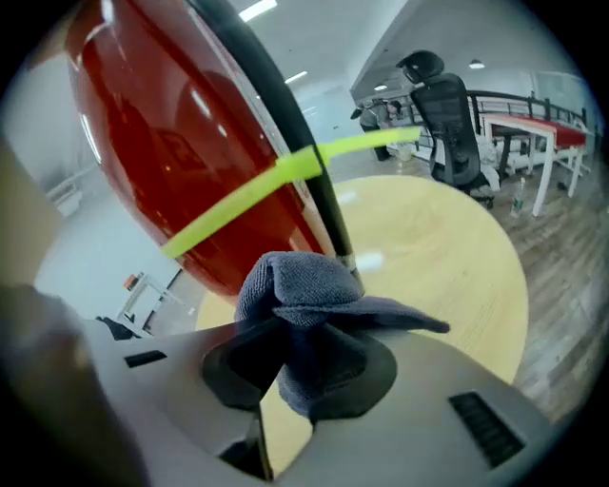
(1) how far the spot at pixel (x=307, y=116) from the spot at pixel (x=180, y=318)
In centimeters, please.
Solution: 650 centimeters
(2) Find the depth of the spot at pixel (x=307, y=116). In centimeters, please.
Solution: 417 centimeters
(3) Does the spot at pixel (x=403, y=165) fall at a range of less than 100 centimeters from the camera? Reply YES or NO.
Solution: NO
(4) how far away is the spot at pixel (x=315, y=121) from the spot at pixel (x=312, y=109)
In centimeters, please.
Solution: 42 centimeters
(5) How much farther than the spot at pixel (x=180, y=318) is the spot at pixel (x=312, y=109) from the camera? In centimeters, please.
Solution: 236 centimeters
